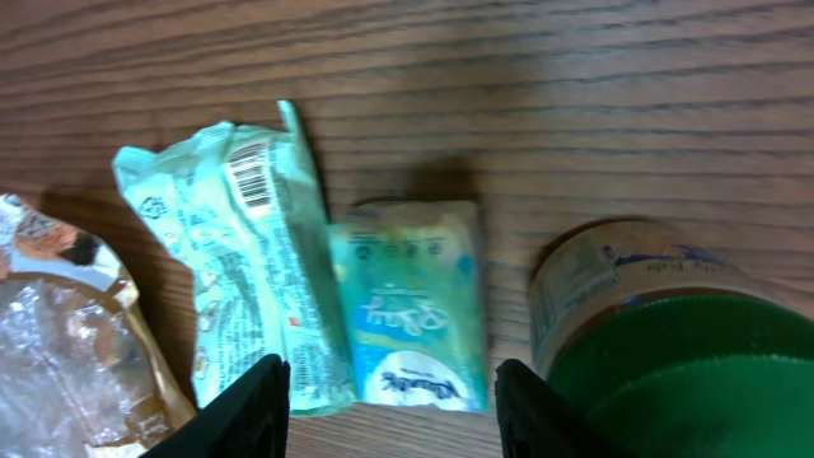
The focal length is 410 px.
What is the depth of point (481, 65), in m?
0.141
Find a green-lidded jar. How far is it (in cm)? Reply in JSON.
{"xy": [674, 351], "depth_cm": 7.6}
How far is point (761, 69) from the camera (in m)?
0.125
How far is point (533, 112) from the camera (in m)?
0.142
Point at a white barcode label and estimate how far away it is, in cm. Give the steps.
Location: (249, 171)
Opposite edges: (247, 145), (253, 216)
Size in pixels = √((253 - 247)² + (216 - 145)²) = 71 px
Actual size ≈ 2.5 cm
Distance = focal length · actual size / size in pixels = 410 · 2.5 / 71 = 14.4 cm
